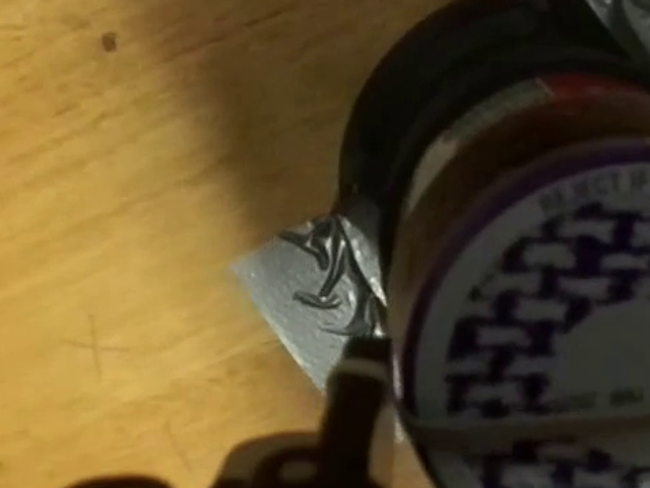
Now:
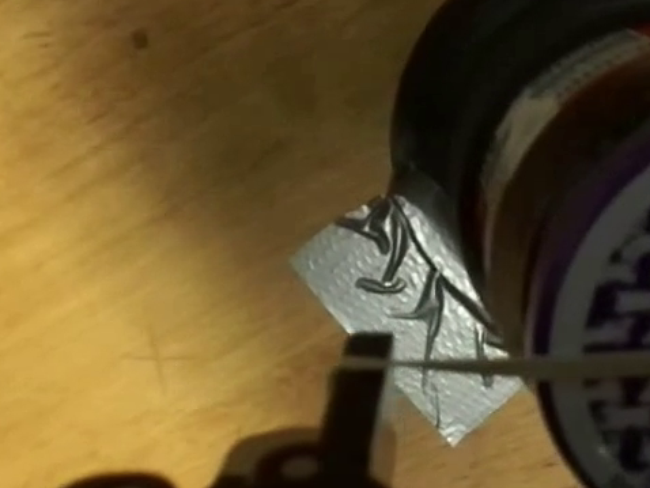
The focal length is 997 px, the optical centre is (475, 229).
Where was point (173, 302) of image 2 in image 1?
[116, 295]
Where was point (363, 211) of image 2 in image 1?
[307, 227]
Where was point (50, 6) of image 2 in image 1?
[27, 1]
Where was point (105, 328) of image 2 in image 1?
[48, 313]
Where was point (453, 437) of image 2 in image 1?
hidden
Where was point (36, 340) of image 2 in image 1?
out of view
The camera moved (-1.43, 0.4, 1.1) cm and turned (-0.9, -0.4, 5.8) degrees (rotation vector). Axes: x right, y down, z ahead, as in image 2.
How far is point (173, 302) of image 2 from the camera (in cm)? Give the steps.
Same point in image 1: (116, 295)
Lens distortion: small
Without the rotation = (116, 295) rotated by (0.9, 0.4, -5.8) degrees = (132, 315)
Disparity in x = 132 - 173 = -41 px
Pixels from centre = 132 - 475 = -343 px
Depth = (focal length * move right - pixels from centre * move ahead) / disparity = (997 * (-1.43) - (-343) * 1.1) / (-41) = (-1425.71 - (-377.3)) / (-41) = -1048.41 / (-41) = 25.6 cm
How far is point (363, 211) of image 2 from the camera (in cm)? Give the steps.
Same point in image 1: (307, 227)
Lens distortion: small
Without the rotation = (307, 227) rotated by (0.9, 0.4, -5.8) degrees = (314, 228)
Disparity in x = 314 - 363 = -49 px
Pixels from centre = 314 - 475 = -161 px
Depth = (focal length * move right - pixels from centre * move ahead) / disparity = (997 * (-1.43) - (-161) * 1.1) / (-49) = (-1425.71 - (-177.1)) / (-49) = -1248.61 / (-49) = 25.5 cm
